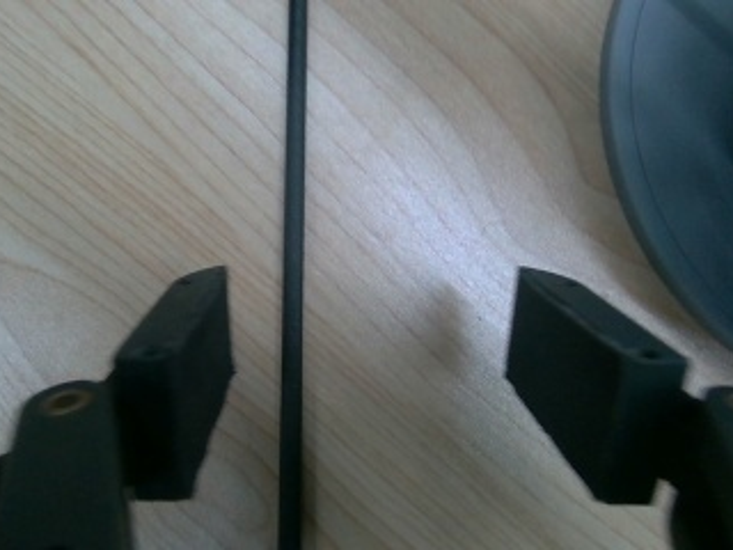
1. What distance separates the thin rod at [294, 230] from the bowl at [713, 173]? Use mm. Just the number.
106
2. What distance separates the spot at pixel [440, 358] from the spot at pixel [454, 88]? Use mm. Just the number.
70
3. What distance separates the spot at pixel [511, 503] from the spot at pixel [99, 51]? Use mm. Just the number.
155
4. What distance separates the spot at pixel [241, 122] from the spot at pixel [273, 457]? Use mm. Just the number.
85
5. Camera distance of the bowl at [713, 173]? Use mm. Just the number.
132
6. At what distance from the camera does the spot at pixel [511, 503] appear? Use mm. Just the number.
126
